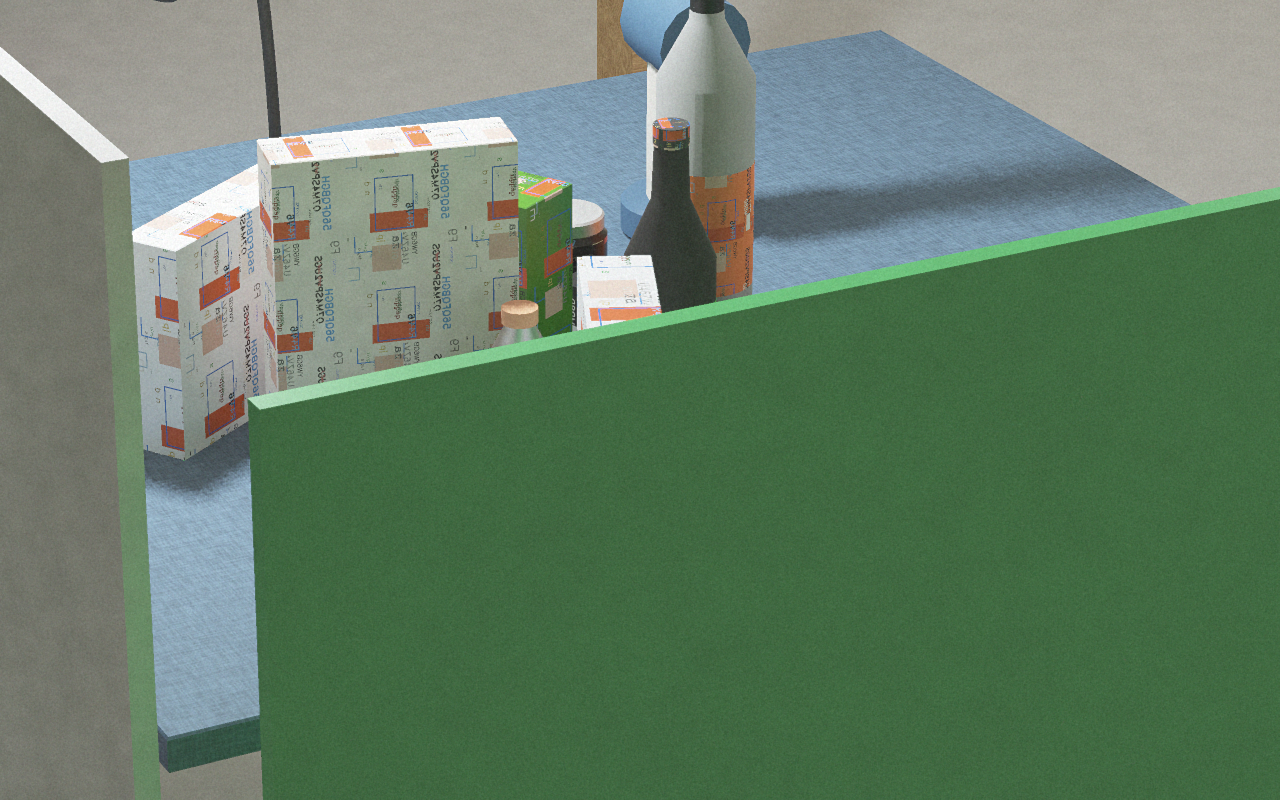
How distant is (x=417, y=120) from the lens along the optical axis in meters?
4.083

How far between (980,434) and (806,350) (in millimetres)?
175

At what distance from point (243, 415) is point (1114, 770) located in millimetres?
824

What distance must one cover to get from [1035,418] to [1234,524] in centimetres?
22.5

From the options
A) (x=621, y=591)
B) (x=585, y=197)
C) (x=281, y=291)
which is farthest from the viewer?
(x=585, y=197)

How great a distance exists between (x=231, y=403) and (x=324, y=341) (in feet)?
0.505

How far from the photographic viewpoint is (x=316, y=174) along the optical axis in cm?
320.5

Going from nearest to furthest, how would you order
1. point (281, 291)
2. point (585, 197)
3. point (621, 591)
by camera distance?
point (621, 591), point (281, 291), point (585, 197)

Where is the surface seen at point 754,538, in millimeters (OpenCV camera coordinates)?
(80, 97, 2808)

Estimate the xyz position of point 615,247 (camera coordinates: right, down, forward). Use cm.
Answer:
(-2.3, -14.4, 377.3)

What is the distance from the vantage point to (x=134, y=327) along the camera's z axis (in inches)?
108.58

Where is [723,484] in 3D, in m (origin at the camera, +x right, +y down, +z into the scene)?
(0.058, 0.059, 2.778)

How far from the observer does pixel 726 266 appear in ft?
11.655

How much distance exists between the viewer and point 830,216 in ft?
12.625

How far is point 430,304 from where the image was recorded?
3.279m

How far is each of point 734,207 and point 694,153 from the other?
0.212 ft

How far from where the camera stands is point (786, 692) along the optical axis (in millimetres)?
2874

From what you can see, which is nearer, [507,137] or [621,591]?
[621,591]

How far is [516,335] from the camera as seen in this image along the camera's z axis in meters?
3.231

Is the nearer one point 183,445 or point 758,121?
point 183,445

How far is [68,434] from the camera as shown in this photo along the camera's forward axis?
9.439 feet

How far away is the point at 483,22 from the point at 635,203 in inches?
120.01

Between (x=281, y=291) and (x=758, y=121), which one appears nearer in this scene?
(x=281, y=291)
